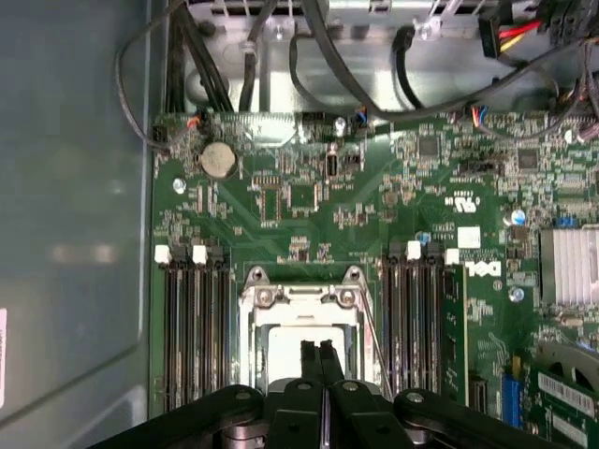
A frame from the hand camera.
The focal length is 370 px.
### Please tell me the depth of the surface at (169,409) as seen from the camera.
21.2 centimetres.

### Does the camera see the surface at (383,306) from a shorter distance than the surface at (112,202)? Write 1 for yes and 0 for no.
0

### Work out how far the surface at (71,122) is from the camera's viewpoint.
15.0 centimetres.

### In this image, which is closer: the surface at (356,317) or the surface at (405,403)?
The surface at (405,403).

### depth of the surface at (550,38)
14.1 centimetres.

